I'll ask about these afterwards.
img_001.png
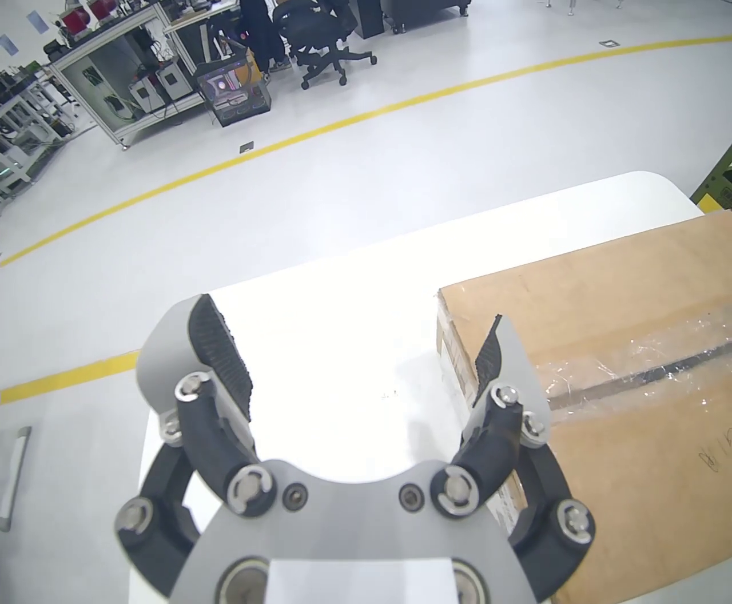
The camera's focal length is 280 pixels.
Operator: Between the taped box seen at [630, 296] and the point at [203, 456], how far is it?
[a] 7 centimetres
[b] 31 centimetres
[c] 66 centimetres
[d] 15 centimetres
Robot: b
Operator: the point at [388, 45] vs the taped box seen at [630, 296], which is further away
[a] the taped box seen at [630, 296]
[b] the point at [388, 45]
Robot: b
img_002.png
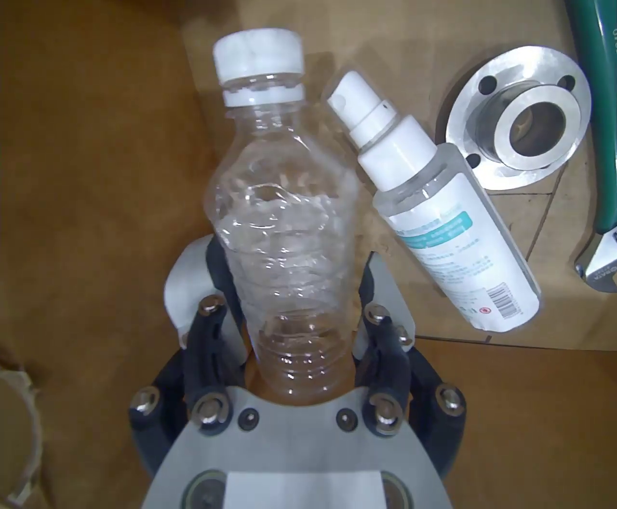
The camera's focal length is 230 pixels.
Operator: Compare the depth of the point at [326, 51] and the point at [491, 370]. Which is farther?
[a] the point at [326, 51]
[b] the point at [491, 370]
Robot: b
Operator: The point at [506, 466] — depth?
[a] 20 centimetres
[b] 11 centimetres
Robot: b
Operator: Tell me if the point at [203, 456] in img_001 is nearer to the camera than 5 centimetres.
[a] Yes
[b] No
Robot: b
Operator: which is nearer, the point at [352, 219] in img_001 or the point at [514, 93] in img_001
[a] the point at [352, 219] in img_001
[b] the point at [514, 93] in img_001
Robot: a
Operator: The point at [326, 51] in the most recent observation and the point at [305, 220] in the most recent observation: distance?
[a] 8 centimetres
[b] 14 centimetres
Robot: a
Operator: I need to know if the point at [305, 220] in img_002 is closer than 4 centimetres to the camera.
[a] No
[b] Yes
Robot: a
